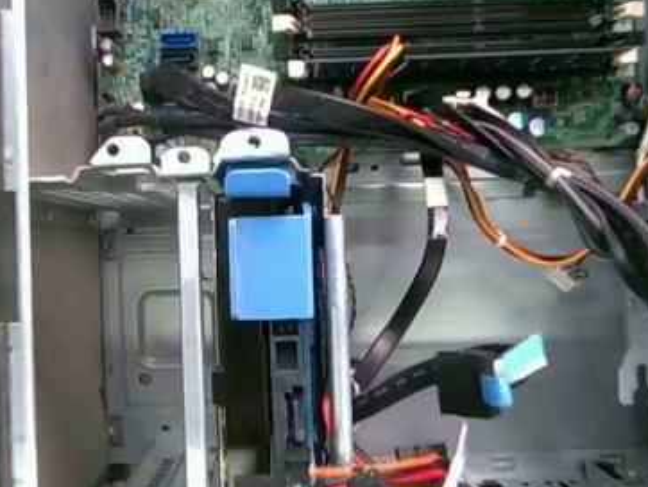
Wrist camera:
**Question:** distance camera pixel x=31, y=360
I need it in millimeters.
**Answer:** 166 millimeters

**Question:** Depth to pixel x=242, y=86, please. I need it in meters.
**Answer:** 0.243 meters

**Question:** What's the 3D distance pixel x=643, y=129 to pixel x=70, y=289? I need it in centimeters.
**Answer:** 25.5 centimeters

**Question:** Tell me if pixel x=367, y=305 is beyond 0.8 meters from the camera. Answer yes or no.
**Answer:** no

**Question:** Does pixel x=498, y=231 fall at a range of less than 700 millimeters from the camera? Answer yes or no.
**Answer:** yes

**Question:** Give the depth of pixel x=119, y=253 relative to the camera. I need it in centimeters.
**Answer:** 32.6 centimeters

